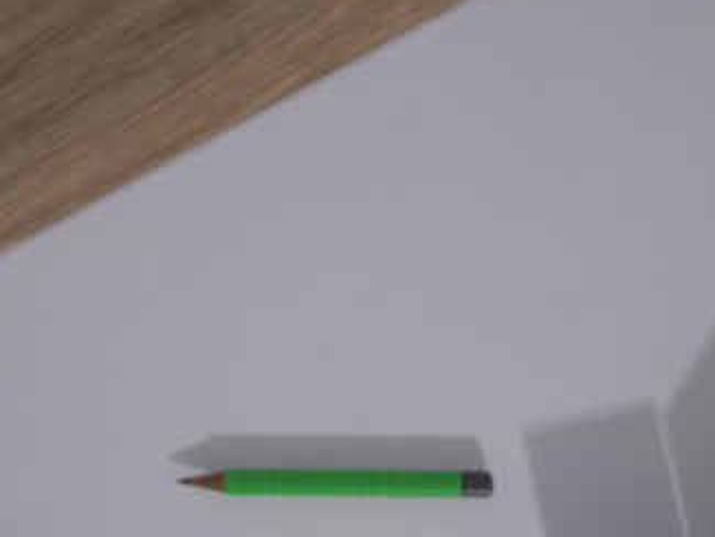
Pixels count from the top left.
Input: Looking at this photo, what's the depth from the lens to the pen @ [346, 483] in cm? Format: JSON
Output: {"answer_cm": 27.1}
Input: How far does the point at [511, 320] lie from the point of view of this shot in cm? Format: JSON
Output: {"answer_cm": 27.9}
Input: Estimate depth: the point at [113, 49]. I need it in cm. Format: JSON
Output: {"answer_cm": 111.9}
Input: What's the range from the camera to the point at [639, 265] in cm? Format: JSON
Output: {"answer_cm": 28.0}
